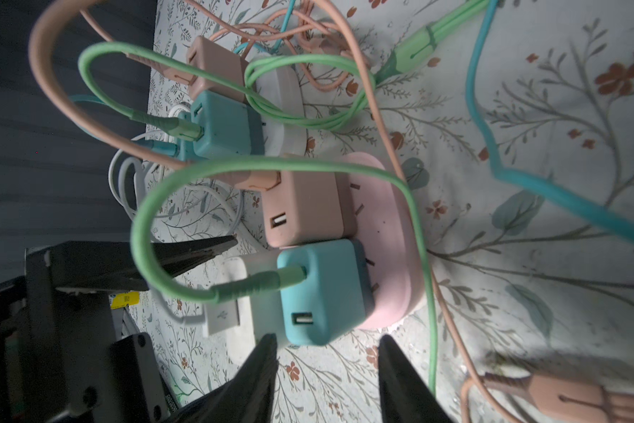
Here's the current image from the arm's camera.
- fingertip distance (the pink oval plastic socket block at (x=386, y=230)): 2.5 inches
- forward reach from fingertips to the teal cube-shaped plastic plug at (x=329, y=304): 0.5 inches
